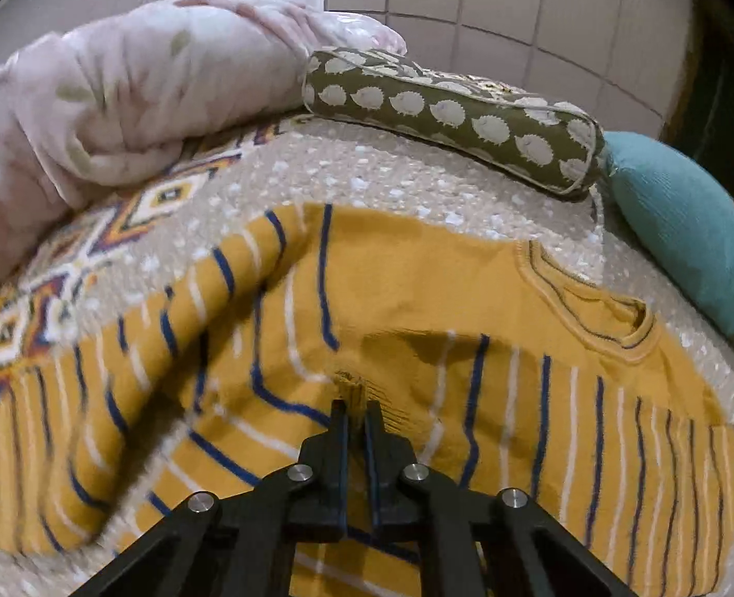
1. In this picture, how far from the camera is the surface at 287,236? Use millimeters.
Maybe 199 mm.
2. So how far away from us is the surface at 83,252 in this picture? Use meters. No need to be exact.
The depth is 0.22 m.
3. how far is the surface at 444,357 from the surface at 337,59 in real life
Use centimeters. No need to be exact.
Close to 41 cm.
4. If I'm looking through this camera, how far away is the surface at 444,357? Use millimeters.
Its depth is about 161 mm.
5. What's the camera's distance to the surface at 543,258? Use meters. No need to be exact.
Estimated at 0.24 m.
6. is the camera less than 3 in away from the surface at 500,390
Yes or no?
no
